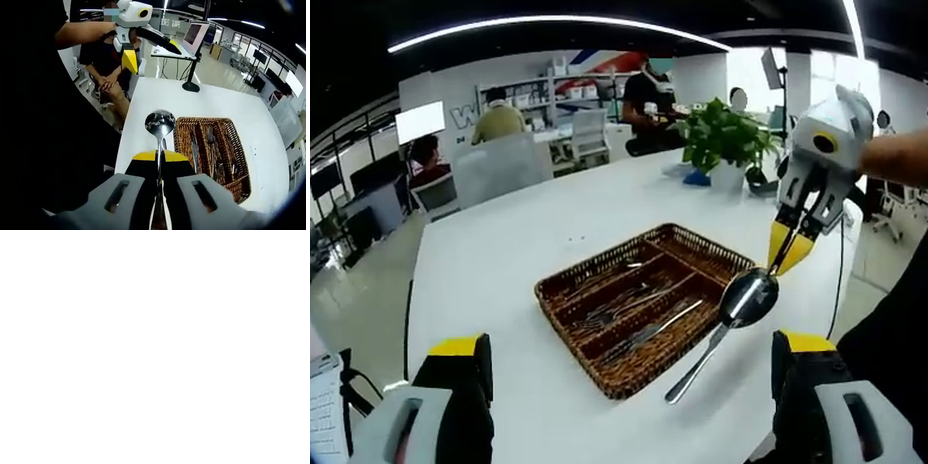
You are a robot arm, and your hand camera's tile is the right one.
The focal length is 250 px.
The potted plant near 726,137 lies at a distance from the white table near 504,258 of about 29.4 in.
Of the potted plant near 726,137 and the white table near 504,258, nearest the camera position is the white table.
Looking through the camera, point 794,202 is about 8.4 in away.
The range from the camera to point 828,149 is 6.3 in.
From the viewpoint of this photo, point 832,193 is 7.2 in away.
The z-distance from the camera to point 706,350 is 13.3 in.
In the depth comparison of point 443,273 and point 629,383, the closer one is point 629,383.
